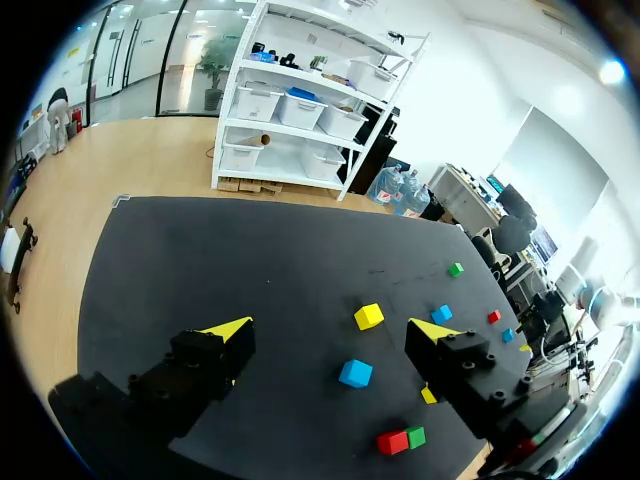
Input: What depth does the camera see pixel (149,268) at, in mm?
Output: 219 millimeters
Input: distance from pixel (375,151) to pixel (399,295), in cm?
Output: 164.4 centimeters
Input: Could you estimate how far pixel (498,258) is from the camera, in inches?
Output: 56.3 inches
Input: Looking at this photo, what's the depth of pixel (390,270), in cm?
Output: 43.3 centimeters
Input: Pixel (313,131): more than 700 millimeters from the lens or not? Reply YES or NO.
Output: YES
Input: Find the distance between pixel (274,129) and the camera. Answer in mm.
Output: 1201 millimeters
